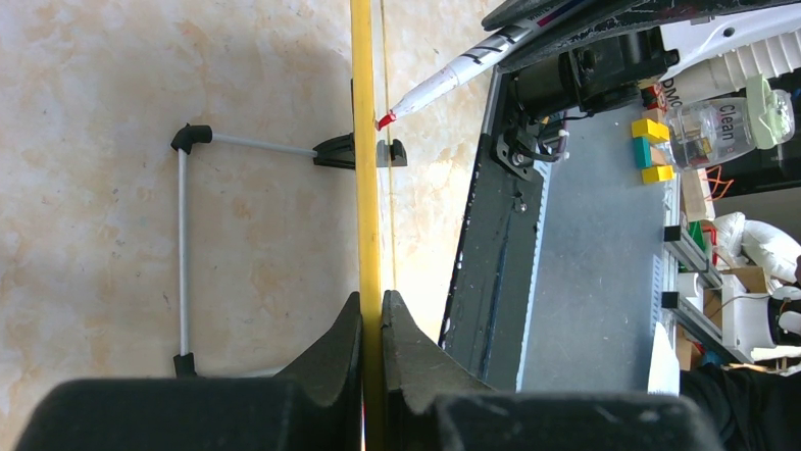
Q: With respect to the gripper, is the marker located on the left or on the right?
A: right
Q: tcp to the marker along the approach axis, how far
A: 3.3 inches
